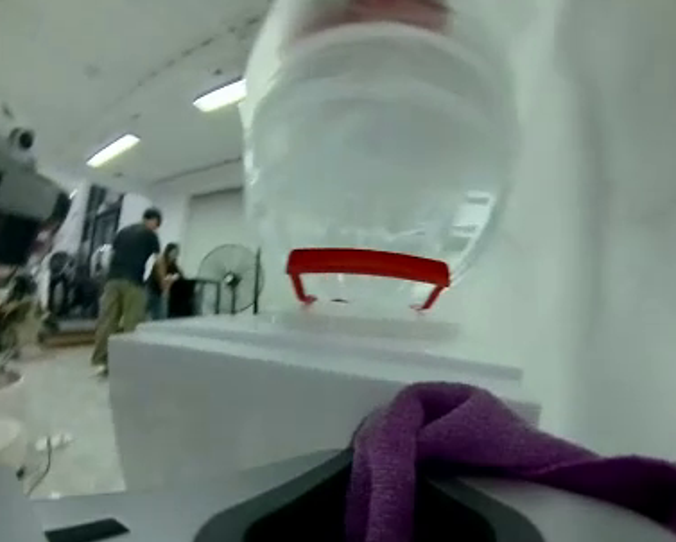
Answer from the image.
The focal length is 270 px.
| pixel <388, 94> depth estimate | 0.163 m |
| 3D dist pixel <375, 228> to pixel <388, 94> | 0.090 m |
| pixel <174, 316> depth | 3.468 m |
| viewer distance to pixel <375, 228> | 0.194 m |
